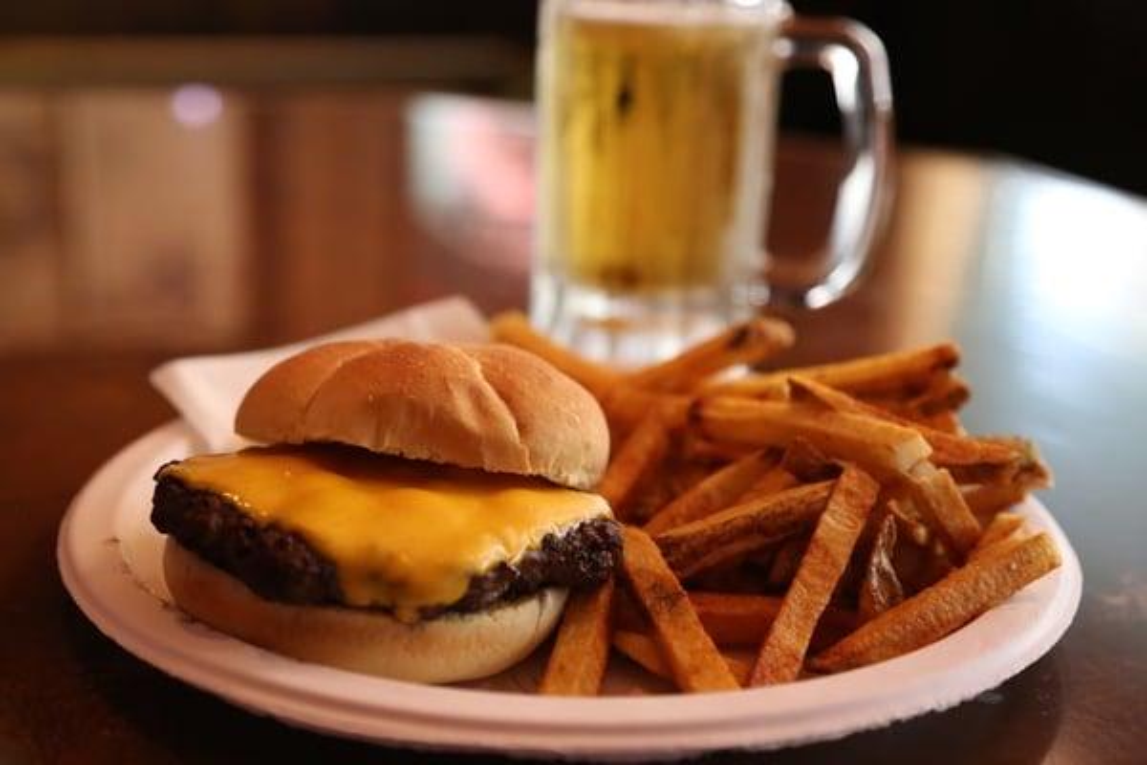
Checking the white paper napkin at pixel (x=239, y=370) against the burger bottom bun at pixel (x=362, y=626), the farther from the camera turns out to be the white paper napkin.
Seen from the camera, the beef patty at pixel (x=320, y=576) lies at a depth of twenty-two inches.
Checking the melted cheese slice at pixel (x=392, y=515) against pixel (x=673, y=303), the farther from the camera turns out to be pixel (x=673, y=303).
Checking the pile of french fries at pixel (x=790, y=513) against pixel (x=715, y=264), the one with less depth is the pile of french fries at pixel (x=790, y=513).
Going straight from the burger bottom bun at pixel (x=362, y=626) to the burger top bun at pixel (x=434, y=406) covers three inches.
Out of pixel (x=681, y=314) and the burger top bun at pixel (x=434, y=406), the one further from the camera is pixel (x=681, y=314).
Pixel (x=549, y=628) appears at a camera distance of twenty-four inches.
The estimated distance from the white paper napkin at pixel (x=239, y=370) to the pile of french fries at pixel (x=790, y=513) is nine inches.
